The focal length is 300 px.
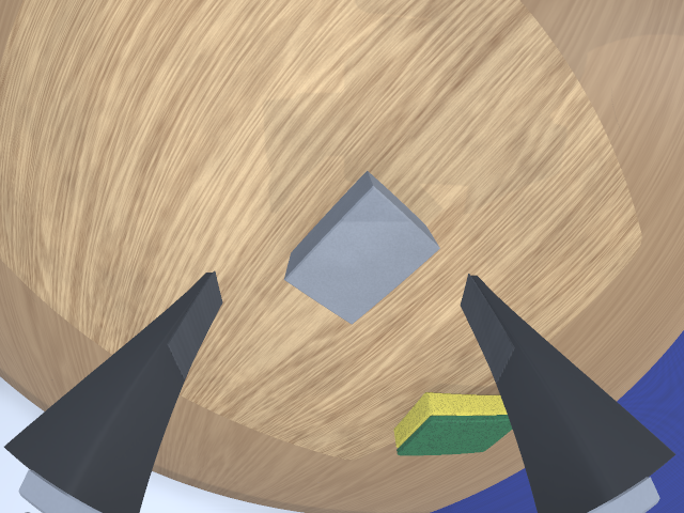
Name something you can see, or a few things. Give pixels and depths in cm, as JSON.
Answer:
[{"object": "block", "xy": [360, 250], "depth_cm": 11.1}, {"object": "sponge", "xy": [452, 424], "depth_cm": 17.6}]

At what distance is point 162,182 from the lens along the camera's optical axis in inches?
4.62

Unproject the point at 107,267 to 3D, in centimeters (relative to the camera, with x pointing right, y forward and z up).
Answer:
(-13.7, 13.9, -0.7)

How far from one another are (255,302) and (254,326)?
17mm

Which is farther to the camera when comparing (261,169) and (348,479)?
(348,479)

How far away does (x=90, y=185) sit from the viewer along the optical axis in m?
0.115

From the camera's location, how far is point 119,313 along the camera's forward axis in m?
0.157

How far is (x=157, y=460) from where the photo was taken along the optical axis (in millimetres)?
297

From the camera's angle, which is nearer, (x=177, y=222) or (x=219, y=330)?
(x=177, y=222)

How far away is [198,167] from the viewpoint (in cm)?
11.5

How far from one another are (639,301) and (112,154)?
1.237ft

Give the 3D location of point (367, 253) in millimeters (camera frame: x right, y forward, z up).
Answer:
(9, 111, 1)

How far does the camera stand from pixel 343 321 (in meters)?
0.158

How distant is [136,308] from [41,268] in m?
0.092

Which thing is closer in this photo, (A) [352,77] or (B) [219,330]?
(A) [352,77]

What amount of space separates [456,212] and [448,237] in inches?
0.52

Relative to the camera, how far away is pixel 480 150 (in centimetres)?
11.3

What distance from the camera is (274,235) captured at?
0.132m
